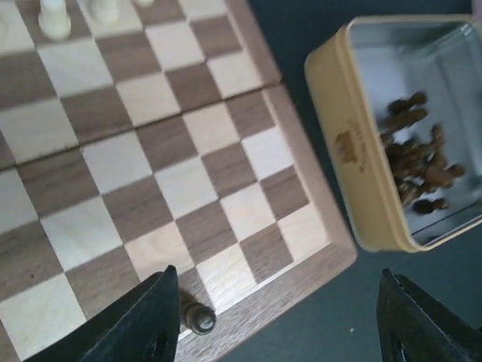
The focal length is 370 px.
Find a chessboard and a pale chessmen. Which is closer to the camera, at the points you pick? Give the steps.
Chessboard: pixel (144, 147), depth ≈ 21.6 cm
Pale chessmen: pixel (53, 19), depth ≈ 19.3 cm
Depths: 19.3 < 21.6
Closer: pale chessmen
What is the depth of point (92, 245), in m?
0.194
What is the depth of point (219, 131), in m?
0.241
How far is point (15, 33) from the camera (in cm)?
19.6
